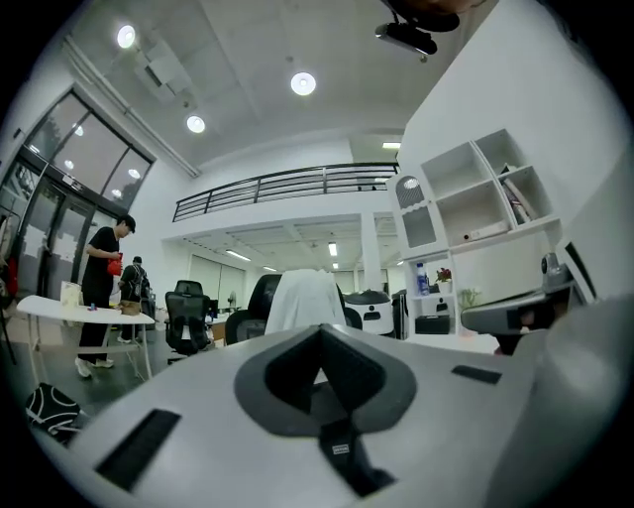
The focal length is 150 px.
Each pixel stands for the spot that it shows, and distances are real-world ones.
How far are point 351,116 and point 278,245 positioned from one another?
411.1 centimetres

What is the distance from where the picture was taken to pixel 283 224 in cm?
297.1

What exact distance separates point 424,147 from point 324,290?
275.3cm

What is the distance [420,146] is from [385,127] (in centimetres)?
199.6

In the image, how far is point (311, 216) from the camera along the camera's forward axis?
8.627 ft

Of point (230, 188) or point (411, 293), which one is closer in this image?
point (411, 293)

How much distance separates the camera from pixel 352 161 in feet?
10.255

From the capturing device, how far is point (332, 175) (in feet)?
9.941

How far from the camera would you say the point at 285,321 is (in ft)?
1.466

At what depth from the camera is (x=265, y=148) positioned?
3.618m

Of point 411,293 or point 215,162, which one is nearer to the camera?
point 411,293

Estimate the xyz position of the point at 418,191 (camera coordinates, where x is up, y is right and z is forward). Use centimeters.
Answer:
(42.9, 68.8, 87.5)

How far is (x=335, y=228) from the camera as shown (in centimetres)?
371.7

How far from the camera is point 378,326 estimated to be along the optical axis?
127.0cm

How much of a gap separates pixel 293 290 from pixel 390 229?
12.226 feet

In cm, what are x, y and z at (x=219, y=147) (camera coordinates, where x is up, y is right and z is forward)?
(325.6, -301.0, 348.3)

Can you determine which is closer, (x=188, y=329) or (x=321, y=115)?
(x=188, y=329)
